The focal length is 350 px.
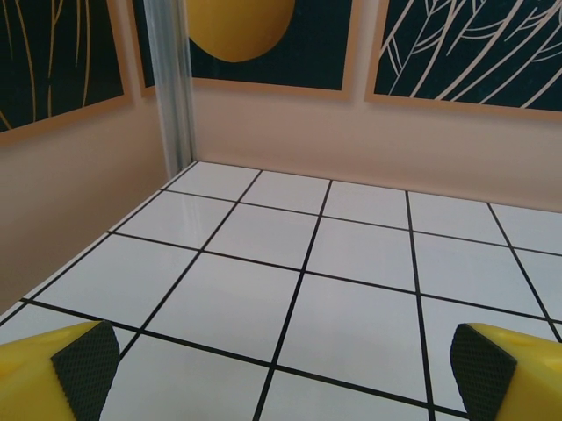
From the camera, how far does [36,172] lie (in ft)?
1.016

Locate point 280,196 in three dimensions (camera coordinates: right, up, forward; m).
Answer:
(0.001, 0.021, 0.437)

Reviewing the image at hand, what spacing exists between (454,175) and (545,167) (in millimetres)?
105

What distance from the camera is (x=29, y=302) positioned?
0.887ft

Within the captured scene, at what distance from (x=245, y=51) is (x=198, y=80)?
82mm

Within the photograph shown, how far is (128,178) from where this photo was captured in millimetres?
434

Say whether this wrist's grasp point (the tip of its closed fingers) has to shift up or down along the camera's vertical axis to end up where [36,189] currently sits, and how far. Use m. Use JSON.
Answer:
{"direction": "up", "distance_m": 0.055}

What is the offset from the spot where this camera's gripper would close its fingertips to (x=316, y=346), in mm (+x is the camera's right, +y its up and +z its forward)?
(25, -60, 151)

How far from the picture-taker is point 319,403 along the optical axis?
0.685 ft

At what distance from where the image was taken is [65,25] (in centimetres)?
32.8

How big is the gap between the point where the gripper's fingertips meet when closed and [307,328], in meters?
0.174

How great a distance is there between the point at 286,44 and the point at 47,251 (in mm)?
362

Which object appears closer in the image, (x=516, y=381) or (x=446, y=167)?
(x=516, y=381)

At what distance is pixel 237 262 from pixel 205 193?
0.476ft

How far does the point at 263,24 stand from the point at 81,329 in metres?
0.447

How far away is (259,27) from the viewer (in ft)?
1.456

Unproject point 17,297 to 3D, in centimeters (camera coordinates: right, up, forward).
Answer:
(-23.3, -7.6, 30.5)

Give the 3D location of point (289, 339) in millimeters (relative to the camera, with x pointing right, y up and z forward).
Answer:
(7, -91, 249)

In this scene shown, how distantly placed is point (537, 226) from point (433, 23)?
0.261 metres

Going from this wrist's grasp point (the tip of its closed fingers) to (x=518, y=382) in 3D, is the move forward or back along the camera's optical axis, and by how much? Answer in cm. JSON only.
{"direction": "back", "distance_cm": 2.5}

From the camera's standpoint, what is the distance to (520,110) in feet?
1.348

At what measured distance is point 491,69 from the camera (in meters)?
0.400

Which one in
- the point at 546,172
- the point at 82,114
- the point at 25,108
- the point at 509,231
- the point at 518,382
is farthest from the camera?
the point at 546,172

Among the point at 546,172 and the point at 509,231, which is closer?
the point at 509,231

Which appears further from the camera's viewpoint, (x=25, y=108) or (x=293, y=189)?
(x=293, y=189)

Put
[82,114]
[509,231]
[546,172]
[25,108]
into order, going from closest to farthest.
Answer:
1. [25,108]
2. [82,114]
3. [509,231]
4. [546,172]

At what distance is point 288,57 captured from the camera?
0.451m
